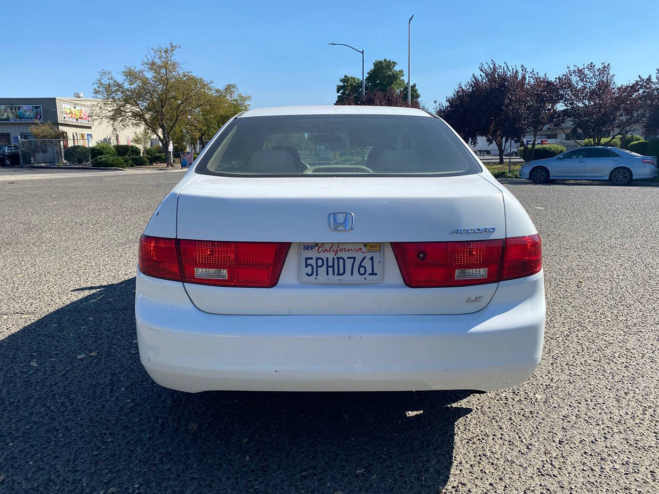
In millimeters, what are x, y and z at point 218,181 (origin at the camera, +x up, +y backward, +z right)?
(305, -2645, -515)

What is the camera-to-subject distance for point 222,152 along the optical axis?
3.22 meters

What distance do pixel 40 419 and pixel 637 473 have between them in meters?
2.86

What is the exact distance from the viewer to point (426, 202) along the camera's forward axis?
230cm

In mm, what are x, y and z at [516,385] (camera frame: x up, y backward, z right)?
(-604, -2490, 818)

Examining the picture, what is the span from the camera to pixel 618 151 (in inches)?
743

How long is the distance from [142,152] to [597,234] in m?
48.4

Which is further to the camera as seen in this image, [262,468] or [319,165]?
[319,165]

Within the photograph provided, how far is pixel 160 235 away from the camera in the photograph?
2.36 m

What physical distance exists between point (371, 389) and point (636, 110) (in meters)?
31.6

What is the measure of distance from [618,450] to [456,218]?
1.40m

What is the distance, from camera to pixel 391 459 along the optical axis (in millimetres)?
2590

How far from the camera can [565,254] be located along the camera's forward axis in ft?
22.8

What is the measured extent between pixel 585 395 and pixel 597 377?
31cm

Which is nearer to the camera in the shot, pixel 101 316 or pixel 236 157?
pixel 236 157

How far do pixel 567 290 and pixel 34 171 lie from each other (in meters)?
34.1

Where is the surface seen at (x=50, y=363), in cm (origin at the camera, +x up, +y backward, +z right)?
(-74, -361, -178)

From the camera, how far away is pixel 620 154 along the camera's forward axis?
61.7 ft

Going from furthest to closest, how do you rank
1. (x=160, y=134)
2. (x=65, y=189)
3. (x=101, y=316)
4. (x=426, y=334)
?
(x=160, y=134) → (x=65, y=189) → (x=101, y=316) → (x=426, y=334)

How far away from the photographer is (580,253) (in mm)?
7026

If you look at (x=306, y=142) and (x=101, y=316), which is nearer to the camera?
(x=306, y=142)

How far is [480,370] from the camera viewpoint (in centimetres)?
232

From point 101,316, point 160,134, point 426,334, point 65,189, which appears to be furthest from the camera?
point 160,134
